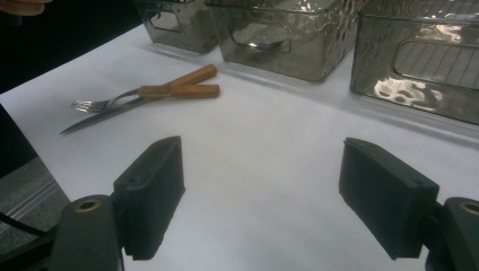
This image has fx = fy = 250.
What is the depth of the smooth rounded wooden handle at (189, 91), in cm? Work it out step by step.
Physical size ≈ 10.0 cm
Edge pixels: (138, 91), (219, 91)
Size in pixels = 219 - 138 = 81 px
Distance from the camera = focal length * physical size / size in pixels = 250 * 10.0 / 81 = 30.9 cm
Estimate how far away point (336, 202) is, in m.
0.169
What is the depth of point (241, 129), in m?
0.240
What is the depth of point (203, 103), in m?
0.283
